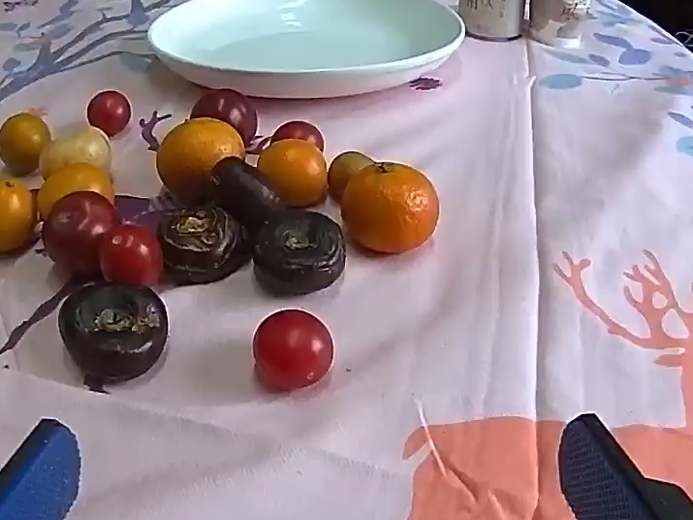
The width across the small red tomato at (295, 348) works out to 1 in.
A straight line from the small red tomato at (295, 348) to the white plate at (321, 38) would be 14 in long.
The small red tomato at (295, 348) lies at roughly 8 in from the camera.
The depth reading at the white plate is 20 in.
